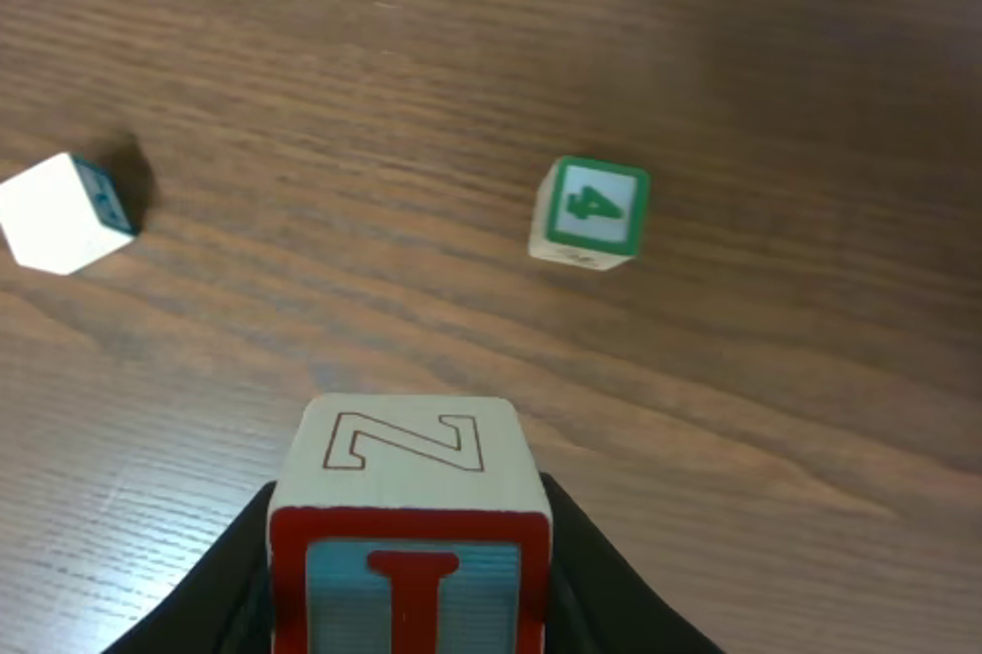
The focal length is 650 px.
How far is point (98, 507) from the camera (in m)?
0.235
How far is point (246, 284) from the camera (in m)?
0.240
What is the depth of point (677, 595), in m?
0.222
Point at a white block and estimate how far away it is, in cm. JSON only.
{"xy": [58, 212], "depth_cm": 21.5}
